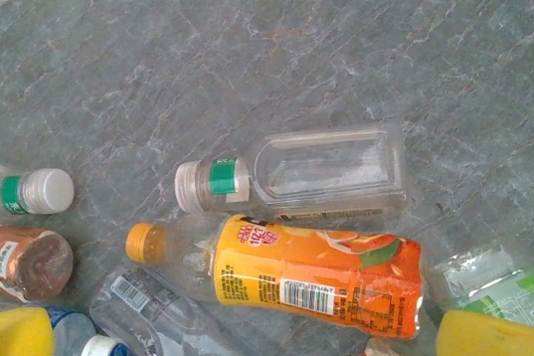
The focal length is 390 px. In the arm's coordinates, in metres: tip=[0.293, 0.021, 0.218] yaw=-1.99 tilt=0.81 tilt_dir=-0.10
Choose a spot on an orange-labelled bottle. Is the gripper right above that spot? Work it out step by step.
Orange-labelled bottle: pixel (313, 268)
Where the gripper would land: (325, 312)
Gap right in the picture ≈ -0.005 m
Gap up in the picture ≈ 0.025 m
Picture right, in the arm's axes = (cos(yaw), sin(yaw)) = (cos(-1.99), sin(-1.99)) = (-0.407, -0.913)
Picture up, in the arm's axes = (-sin(yaw), cos(yaw)) = (0.913, -0.407)
Move = gap right · picture right + gap up · picture up = -0.005 · (-0.407, -0.913) + 0.025 · (0.913, -0.407) = (0.025, -0.006) m
Goal = tip + move = (0.293, 0.021) + (0.025, -0.006) = (0.318, 0.015) m
Length of the move = √(0.025² + (-0.006)²) = 0.026 m
Lined up (within 0.02 m)? 0.026 ≥ 0.02, so no
